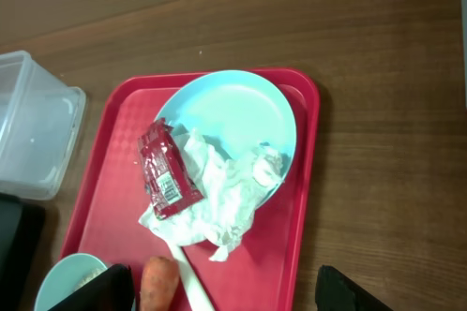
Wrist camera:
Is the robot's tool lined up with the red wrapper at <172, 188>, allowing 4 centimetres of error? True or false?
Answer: false
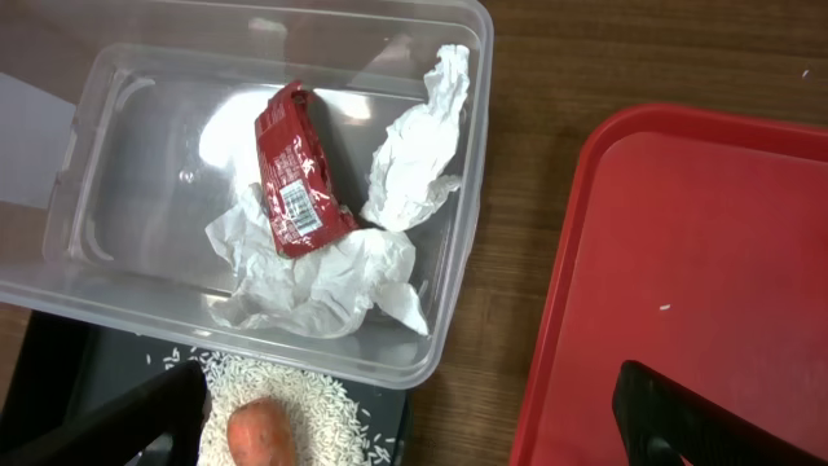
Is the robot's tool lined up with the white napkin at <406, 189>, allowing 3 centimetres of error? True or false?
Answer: true
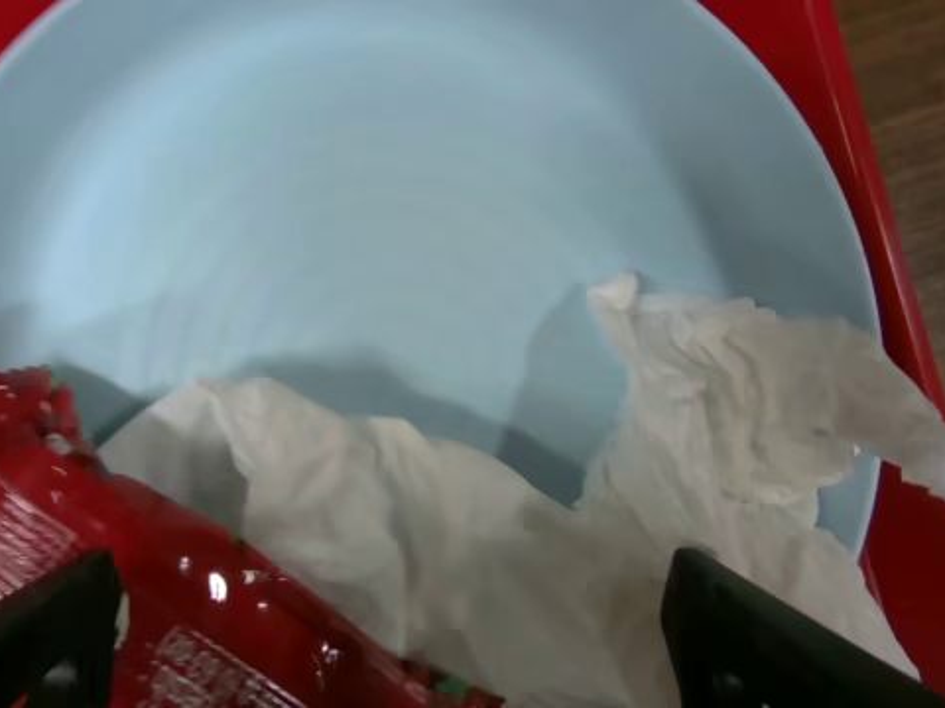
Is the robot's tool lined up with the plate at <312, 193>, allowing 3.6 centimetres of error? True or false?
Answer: false
